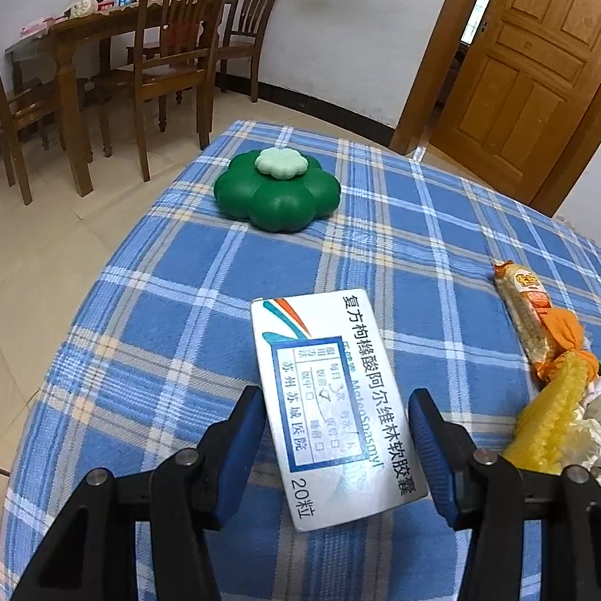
Input: From where this photo was taken, how far away is the green clover-shaped dish at (x=275, y=204)?
Output: 0.204 m
Input: Between the green clover-shaped dish at (x=275, y=204) and the white printed box at (x=339, y=429), how far is it?
Output: 0.154 m
Input: Hey, how wide's the white printed box at (x=339, y=429)?
Output: 0.047 m
